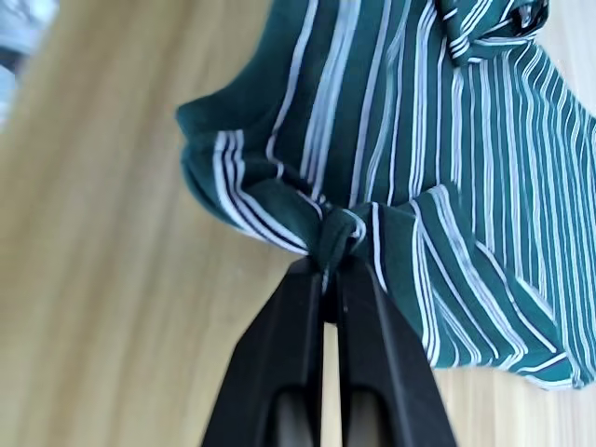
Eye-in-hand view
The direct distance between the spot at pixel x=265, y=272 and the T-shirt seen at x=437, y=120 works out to 16.2 centimetres.
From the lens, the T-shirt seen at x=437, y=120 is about 19.9 centimetres away.
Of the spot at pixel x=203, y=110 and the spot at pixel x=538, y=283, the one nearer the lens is the spot at pixel x=203, y=110.
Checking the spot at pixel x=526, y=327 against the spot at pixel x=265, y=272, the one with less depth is the spot at pixel x=265, y=272.
